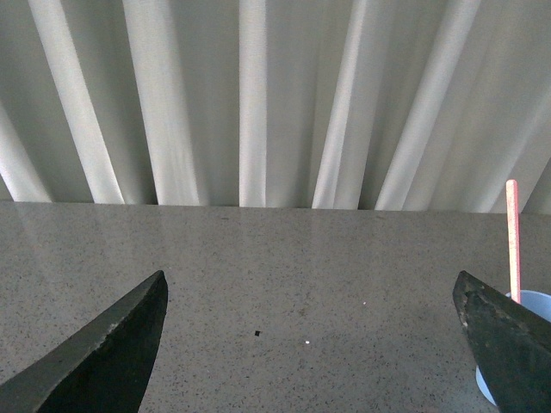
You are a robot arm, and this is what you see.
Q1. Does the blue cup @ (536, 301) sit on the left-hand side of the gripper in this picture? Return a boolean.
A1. False

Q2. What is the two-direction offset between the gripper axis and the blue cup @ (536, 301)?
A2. Right: 24.0 cm, then down: 16.6 cm.

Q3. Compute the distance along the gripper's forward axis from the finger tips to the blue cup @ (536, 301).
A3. 15.9 cm.

